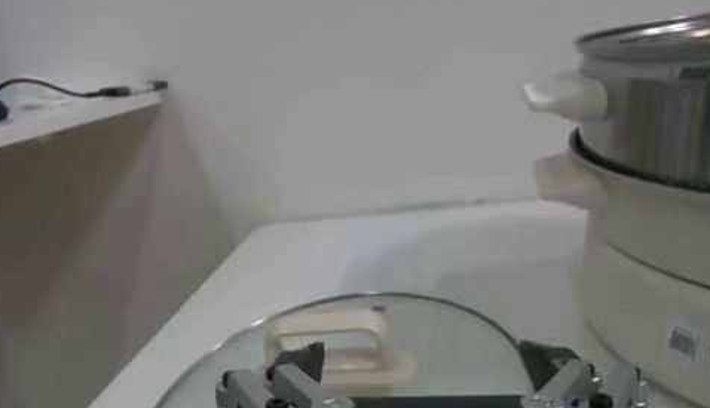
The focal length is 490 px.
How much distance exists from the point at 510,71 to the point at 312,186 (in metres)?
0.310

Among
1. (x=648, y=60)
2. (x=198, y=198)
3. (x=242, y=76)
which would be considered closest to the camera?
(x=648, y=60)

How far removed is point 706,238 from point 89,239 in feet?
2.725

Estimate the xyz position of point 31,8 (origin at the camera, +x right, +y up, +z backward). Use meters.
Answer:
(-0.427, 0.259, -0.703)

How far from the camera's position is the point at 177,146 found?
0.729 m

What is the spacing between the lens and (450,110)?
64.1cm

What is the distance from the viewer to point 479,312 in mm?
415

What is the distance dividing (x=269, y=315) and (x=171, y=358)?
0.096m

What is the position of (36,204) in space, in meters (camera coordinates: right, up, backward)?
(-0.493, -0.002, -0.800)

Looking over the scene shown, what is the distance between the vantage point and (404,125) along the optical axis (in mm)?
660

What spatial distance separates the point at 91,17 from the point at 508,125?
570 mm

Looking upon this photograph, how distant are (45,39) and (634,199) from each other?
76.3cm

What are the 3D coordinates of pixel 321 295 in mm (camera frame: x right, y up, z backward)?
(-34, -96, -508)

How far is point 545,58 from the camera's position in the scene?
59.5cm

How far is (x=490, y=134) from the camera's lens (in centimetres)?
64.2

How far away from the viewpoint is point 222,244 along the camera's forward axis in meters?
0.772

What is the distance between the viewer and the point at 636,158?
0.270m

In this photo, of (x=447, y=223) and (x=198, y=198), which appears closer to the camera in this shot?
(x=447, y=223)

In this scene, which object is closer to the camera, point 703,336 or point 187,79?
point 703,336

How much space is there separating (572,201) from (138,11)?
61.0 centimetres

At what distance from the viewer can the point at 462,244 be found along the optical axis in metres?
0.567

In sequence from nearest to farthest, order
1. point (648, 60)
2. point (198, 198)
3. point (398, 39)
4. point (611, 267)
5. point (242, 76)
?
point (648, 60)
point (611, 267)
point (398, 39)
point (242, 76)
point (198, 198)

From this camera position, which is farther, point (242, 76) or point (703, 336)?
point (242, 76)
